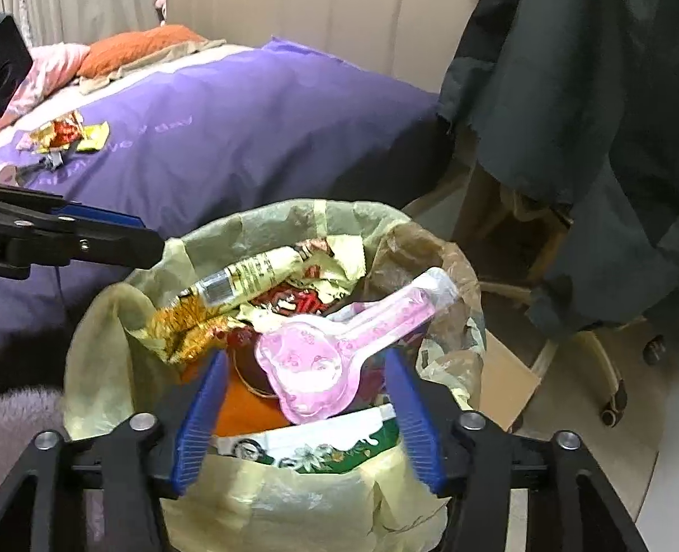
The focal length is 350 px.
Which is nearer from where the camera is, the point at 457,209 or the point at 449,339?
the point at 449,339

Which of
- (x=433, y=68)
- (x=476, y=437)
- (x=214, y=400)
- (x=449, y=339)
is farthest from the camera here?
(x=433, y=68)

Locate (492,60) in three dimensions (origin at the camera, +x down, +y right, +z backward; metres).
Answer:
(-0.320, 0.240, -0.411)

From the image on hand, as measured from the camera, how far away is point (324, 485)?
0.093 m

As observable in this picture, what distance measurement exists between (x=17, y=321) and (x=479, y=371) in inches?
13.02

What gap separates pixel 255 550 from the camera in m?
0.091

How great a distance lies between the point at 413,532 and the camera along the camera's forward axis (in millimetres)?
147

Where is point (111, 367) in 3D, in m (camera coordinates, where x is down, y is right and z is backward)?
(0.047, -0.113, -0.142)

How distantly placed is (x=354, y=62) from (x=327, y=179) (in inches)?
19.43

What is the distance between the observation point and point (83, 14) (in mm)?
1181

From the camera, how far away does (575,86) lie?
0.294 meters

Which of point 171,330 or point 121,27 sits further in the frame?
point 121,27

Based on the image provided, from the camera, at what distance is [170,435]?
0.070 m

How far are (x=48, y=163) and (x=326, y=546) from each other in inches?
20.73

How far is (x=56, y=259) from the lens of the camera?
0.322 ft

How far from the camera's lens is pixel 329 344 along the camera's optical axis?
0.506 ft

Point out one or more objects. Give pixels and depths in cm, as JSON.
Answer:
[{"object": "pink package", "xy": [334, 356], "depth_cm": 15.2}, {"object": "lined trash bin", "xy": [306, 508], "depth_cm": 9.1}, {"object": "purple bed", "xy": [222, 144], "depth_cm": 36.1}]

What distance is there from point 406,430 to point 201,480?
0.221 ft
